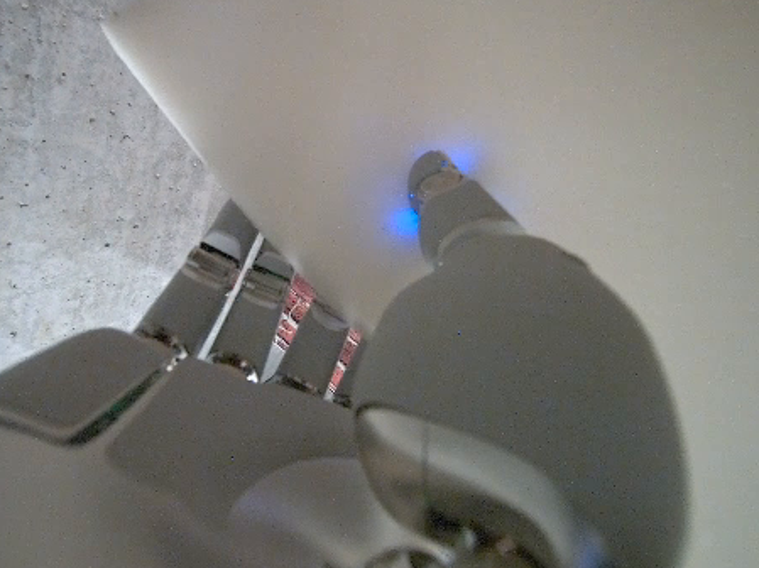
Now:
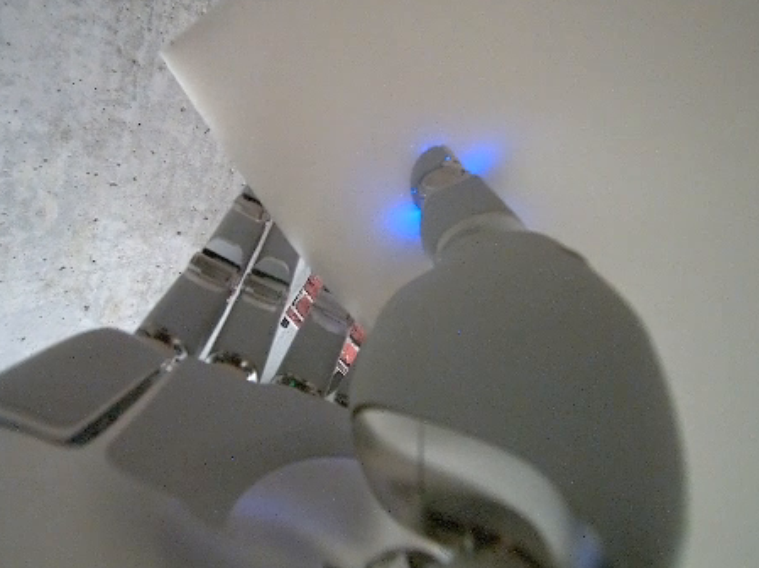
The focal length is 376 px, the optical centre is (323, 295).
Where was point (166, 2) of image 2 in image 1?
[55, 11]
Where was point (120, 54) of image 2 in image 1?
[9, 70]
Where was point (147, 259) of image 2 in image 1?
[76, 275]
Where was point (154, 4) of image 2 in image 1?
[41, 14]
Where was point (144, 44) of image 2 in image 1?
[36, 57]
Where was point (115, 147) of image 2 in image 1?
[20, 167]
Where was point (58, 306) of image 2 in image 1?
out of view
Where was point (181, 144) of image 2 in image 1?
[95, 156]
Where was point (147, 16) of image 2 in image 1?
[35, 27]
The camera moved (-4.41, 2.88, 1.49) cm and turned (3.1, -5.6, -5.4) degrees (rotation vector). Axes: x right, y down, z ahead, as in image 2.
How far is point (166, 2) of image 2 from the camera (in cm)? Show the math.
Match in image 1: (55, 11)
Lens distortion: small, but non-square pixels can throw off triangulation
Depth by eye ~ 45.3 cm
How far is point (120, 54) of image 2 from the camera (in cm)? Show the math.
Match in image 1: (9, 70)
Lens distortion: small, but non-square pixels can throw off triangulation
Depth by eye ~ 45.7 cm
